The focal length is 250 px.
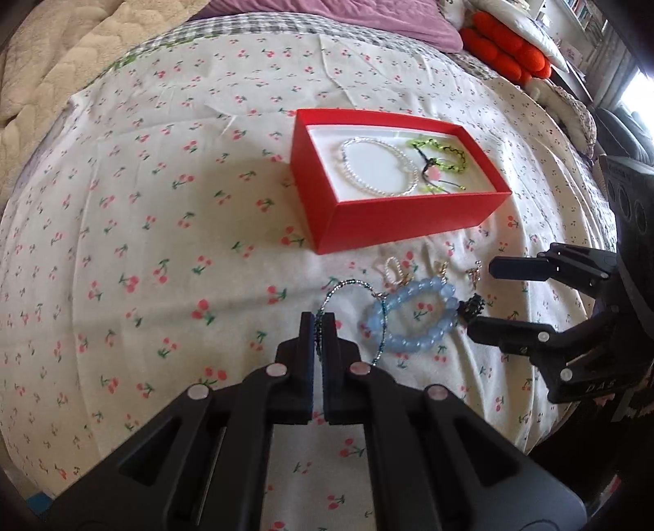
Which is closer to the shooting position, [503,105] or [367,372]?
[367,372]

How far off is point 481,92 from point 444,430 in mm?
625

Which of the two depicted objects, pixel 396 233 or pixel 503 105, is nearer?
pixel 396 233

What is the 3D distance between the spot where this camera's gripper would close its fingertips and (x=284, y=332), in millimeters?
26

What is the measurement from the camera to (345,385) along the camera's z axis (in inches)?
2.92

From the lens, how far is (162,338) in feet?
0.418

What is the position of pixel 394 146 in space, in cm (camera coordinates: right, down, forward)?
(6.5, -9.2, 18.7)

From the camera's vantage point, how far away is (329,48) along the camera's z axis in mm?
283

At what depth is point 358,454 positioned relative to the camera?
11.7cm

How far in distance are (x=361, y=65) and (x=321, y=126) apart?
9.86 inches

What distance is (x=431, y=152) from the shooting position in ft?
0.646

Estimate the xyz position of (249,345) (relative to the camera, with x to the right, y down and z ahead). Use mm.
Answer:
(-39, 52, 138)

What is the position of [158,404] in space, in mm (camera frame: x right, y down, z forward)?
(-95, 89, 111)

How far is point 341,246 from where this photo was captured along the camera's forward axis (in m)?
0.170

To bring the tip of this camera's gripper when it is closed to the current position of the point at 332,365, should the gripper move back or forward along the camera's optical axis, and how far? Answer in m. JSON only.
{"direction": "back", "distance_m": 0.048}

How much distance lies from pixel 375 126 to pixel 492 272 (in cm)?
15.4

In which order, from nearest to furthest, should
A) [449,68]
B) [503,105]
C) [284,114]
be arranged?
[284,114] < [449,68] < [503,105]

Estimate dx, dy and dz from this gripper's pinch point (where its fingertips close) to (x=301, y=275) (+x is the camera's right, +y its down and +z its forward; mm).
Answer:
(-9, -23, 29)

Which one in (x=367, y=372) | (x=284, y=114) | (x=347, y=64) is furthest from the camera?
(x=347, y=64)

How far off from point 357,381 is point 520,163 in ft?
1.557

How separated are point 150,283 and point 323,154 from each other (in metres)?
0.148

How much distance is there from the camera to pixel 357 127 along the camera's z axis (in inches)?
7.10

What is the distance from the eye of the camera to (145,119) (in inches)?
7.39

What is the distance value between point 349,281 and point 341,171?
7.5cm

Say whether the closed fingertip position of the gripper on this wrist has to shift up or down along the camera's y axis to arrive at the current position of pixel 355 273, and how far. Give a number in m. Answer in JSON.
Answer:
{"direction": "up", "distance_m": 0.024}

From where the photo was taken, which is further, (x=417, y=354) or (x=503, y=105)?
(x=503, y=105)

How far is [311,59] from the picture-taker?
0.283 metres
